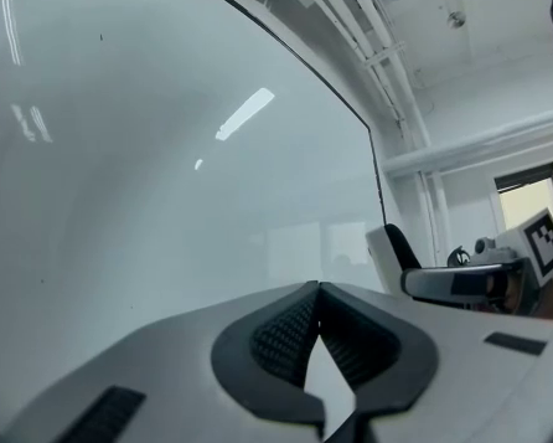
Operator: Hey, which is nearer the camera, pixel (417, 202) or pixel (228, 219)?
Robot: pixel (228, 219)
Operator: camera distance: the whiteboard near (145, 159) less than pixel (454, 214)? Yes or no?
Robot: yes
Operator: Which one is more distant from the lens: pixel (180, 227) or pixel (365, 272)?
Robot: pixel (365, 272)
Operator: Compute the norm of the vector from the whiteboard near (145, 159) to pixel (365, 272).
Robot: 0.494m
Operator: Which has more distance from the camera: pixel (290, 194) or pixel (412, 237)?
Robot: pixel (412, 237)
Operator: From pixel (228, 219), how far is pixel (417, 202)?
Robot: 2.315m
